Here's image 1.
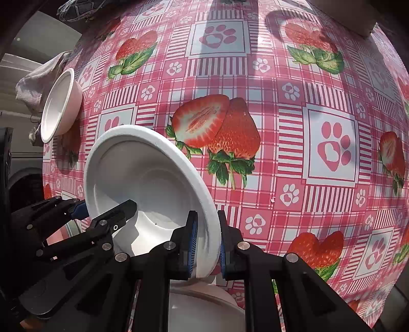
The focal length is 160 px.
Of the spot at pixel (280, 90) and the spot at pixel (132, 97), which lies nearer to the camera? spot at pixel (280, 90)
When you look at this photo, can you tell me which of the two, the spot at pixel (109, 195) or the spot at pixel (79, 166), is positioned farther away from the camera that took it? spot at pixel (79, 166)
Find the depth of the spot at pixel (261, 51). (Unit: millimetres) 114
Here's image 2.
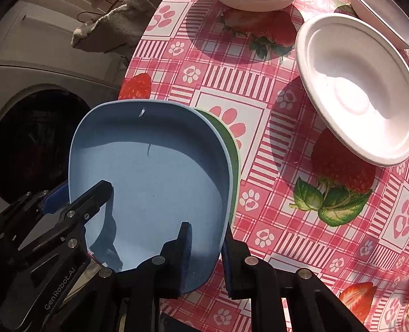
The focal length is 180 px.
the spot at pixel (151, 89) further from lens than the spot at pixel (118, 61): No
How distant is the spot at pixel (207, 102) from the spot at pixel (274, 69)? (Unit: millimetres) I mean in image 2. 66
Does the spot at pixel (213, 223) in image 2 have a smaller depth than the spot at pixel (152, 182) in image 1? Yes
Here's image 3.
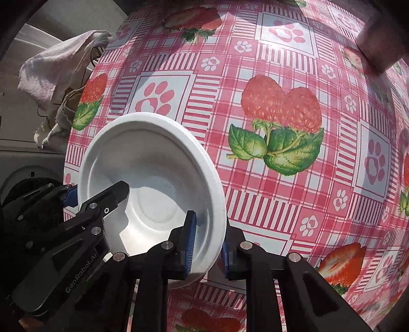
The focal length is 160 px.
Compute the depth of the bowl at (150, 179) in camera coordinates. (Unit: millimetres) 132
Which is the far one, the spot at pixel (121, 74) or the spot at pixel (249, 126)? spot at pixel (121, 74)
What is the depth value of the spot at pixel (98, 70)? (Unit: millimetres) 149
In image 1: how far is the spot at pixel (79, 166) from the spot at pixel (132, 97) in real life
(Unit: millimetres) 125
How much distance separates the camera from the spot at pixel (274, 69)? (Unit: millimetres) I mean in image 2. 125
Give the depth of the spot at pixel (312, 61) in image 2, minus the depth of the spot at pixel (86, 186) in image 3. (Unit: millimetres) -23
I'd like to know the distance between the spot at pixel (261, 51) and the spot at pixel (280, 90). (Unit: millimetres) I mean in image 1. 48
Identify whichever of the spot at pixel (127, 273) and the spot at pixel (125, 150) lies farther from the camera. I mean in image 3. spot at pixel (125, 150)
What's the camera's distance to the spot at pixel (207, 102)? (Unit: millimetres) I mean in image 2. 146
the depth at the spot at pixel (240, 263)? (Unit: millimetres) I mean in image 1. 69
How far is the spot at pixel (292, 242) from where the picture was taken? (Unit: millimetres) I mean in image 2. 131
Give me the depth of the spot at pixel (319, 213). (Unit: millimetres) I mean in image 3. 102
